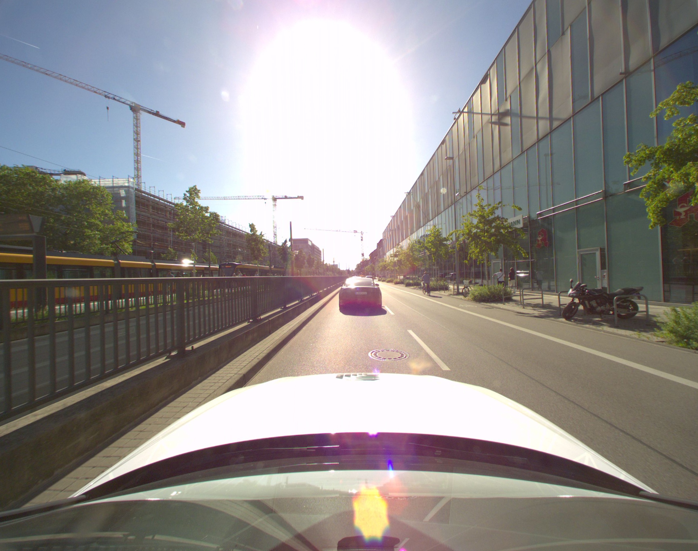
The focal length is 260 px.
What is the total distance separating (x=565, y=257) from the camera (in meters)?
14.0

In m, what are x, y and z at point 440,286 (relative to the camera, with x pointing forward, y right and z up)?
(22.76, 7.57, -1.04)

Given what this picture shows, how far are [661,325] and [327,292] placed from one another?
15.9 metres

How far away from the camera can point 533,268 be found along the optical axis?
57.1 ft

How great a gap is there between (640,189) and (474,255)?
982cm

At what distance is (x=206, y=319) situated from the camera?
3.97 m

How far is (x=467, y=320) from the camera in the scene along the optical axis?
8.42 m

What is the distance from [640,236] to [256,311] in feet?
47.1

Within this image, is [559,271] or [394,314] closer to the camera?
[394,314]

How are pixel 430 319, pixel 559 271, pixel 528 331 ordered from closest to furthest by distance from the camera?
pixel 528 331, pixel 430 319, pixel 559 271

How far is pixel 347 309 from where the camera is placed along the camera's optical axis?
11.3m

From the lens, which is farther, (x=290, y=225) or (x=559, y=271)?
(x=290, y=225)

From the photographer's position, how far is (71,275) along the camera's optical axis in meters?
2.13

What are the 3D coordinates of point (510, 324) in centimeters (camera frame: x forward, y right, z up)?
(783, 470, -149)

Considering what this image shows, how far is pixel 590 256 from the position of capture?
12.5m

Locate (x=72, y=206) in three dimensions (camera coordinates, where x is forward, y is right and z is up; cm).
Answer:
(3763, -4053, 960)

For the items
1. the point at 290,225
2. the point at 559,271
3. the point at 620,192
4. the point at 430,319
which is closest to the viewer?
the point at 430,319

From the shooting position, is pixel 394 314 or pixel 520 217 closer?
pixel 394 314

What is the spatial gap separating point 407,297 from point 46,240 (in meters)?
16.6

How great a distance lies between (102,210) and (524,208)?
55.4 metres

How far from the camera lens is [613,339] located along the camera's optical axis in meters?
5.91

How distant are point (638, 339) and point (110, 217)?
60.8 m

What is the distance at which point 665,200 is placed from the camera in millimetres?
6040
